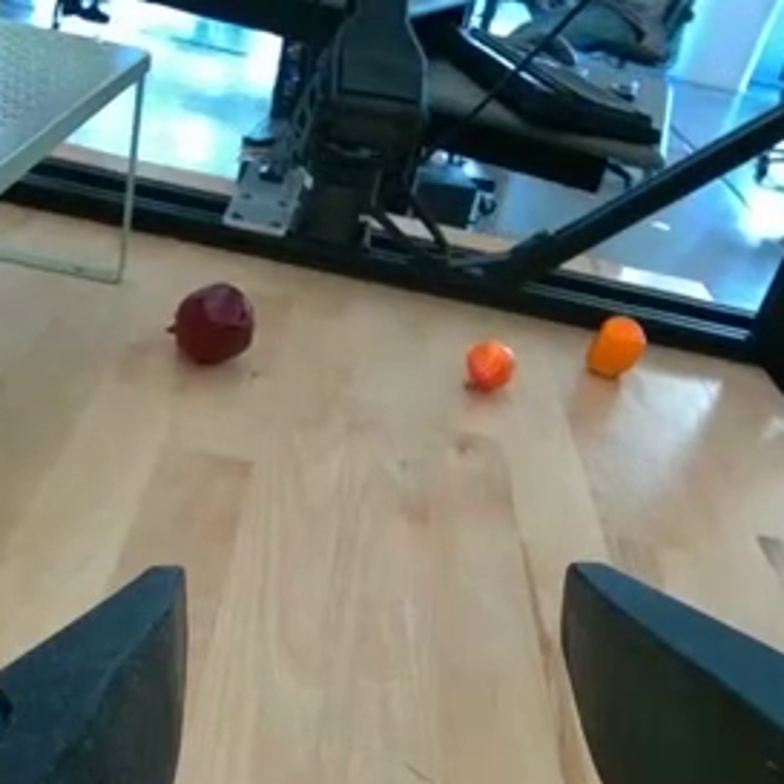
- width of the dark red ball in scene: 47 mm
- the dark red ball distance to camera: 537 mm
